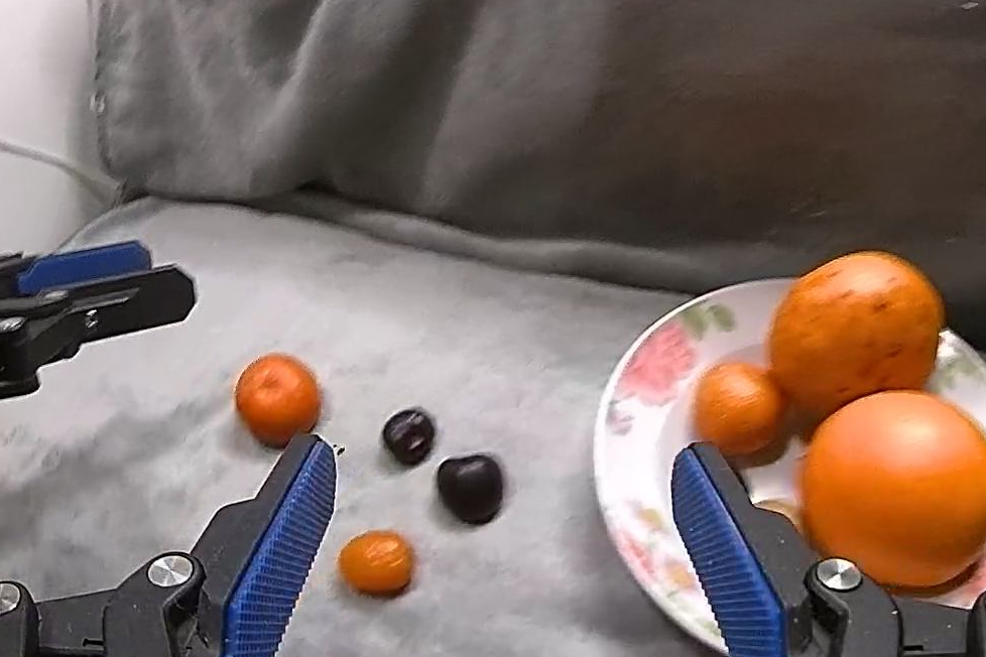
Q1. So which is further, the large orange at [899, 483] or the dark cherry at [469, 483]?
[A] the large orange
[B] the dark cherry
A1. [B]

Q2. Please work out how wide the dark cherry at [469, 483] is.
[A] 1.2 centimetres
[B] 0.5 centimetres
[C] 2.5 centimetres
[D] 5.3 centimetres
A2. [C]

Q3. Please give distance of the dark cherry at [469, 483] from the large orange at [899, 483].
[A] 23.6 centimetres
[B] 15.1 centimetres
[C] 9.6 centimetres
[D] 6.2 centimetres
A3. [B]

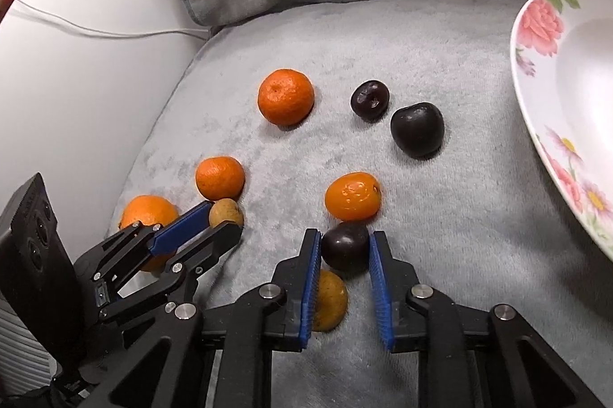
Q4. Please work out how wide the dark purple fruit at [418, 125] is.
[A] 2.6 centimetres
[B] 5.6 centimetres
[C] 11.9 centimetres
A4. [A]

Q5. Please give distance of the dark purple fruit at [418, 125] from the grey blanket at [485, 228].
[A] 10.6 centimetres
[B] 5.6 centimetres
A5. [B]

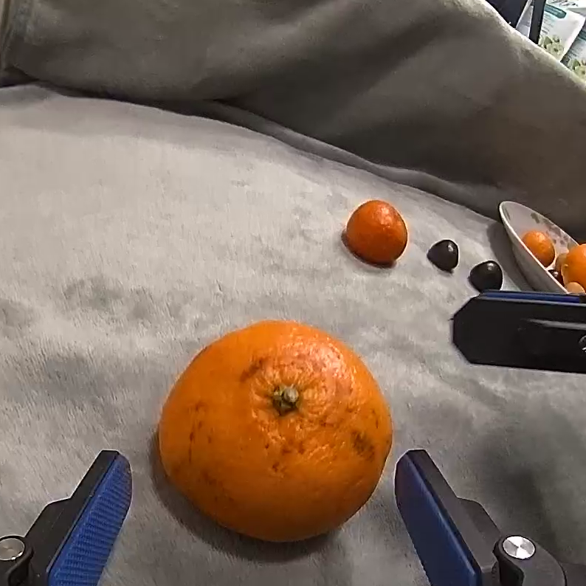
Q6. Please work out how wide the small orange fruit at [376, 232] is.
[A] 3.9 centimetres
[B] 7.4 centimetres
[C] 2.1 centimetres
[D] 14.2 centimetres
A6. [A]

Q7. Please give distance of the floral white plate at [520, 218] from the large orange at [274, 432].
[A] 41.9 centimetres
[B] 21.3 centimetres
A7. [A]

